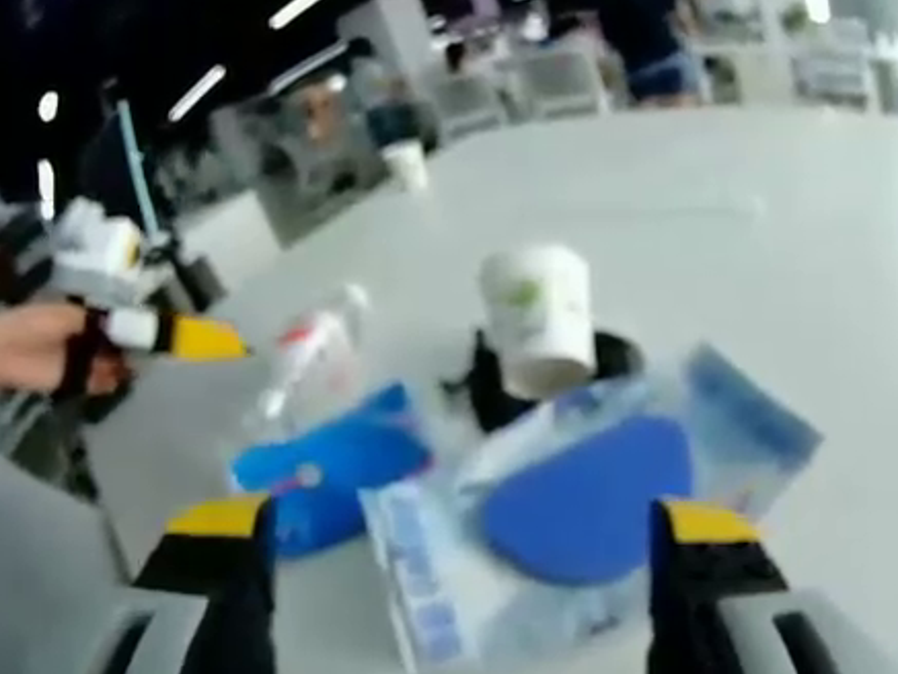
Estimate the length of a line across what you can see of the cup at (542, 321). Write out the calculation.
Physical span ≈ 6.3 cm
Edges: (490, 331), (591, 313)
Span in the image = √((591 − 490)² + (331 − 313)²) = 103 px
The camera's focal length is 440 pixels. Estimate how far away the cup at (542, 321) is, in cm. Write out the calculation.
Distance = focal length × physical span / span in the image = 440 × 6.3 / 103 = 26.9 cm
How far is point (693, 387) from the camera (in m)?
0.217
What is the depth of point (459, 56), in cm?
288.9
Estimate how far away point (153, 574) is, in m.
0.062
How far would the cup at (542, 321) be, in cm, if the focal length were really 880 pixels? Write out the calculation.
Distance = focal length × physical span / span in the image = 880 × 6.3 / 103 = 53.8 cm
